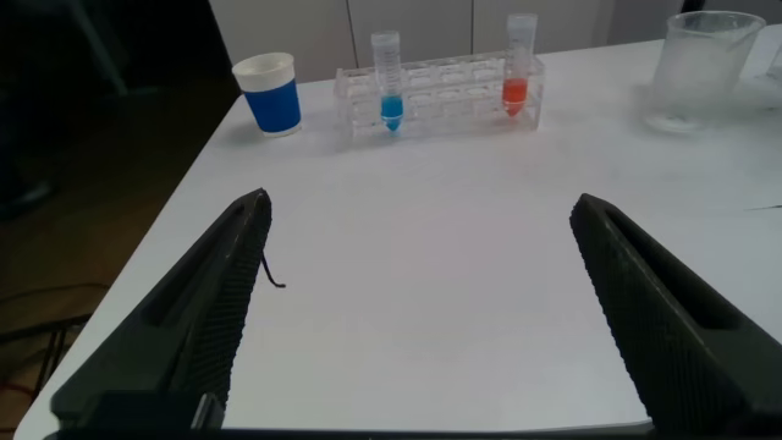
What's the real length of the blue-banded paper cup, longest dimension? In cm, please. No need to be exact. Answer: roughly 11 centimetres
How much is the width of the blue-banded paper cup? In cm, please. No need to be exact. Answer: roughly 6 centimetres
